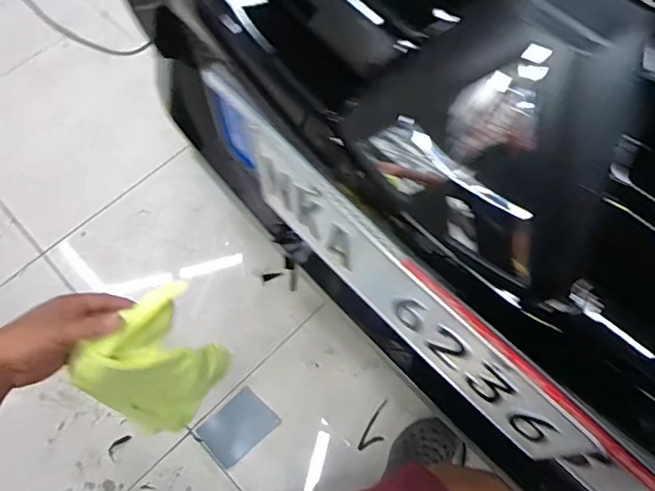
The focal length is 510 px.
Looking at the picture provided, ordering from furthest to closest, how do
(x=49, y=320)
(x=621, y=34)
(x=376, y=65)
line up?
(x=49, y=320)
(x=376, y=65)
(x=621, y=34)

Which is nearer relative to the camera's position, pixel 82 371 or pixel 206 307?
pixel 82 371

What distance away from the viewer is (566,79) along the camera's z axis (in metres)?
0.27

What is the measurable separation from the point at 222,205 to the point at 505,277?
1.09m

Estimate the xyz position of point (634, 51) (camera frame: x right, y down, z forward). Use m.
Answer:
(0.161, -0.102, 0.270)

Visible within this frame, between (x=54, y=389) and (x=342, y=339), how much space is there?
0.69m

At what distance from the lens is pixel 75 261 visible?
4.406ft

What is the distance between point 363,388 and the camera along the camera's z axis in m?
1.15

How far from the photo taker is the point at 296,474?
3.512ft

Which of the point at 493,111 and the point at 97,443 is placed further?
the point at 97,443

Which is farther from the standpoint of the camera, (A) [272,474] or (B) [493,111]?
(A) [272,474]

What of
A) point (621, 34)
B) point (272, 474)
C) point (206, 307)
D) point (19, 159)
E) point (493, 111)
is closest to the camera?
point (621, 34)

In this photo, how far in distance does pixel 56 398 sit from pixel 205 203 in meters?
0.58

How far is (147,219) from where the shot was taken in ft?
4.51

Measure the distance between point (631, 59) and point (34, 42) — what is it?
1828 mm

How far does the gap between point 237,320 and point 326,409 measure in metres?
0.30

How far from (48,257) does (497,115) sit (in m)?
1.31

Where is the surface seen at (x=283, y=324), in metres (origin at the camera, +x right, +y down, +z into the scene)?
(-0.104, 0.187, 1.213)

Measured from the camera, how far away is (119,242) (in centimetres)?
136.1

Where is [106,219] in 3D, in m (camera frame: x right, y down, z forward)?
(-0.592, -0.070, 1.380)

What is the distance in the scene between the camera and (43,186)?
57.73 inches

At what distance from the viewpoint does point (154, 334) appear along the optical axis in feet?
1.91

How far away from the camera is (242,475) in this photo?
1.08 meters
